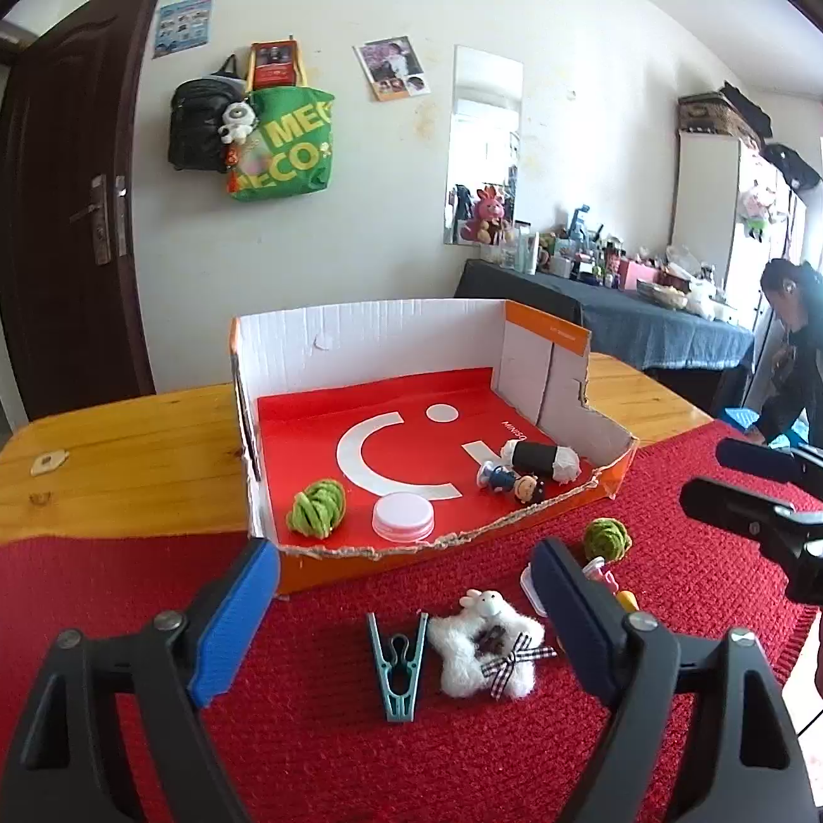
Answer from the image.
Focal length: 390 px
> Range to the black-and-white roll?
~0.290 m
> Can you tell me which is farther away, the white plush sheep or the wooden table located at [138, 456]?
the wooden table
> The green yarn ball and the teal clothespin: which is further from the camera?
the green yarn ball
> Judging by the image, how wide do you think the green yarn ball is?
~0.033 m
